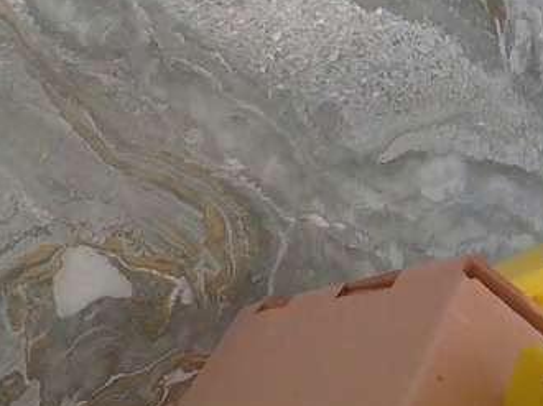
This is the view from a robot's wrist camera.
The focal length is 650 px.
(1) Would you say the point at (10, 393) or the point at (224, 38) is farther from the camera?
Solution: the point at (224, 38)
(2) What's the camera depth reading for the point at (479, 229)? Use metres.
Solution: 0.247 meters
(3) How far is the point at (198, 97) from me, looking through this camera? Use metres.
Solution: 0.198 meters
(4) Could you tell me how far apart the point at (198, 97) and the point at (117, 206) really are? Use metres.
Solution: 0.043 meters
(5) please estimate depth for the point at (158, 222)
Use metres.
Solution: 0.186 meters
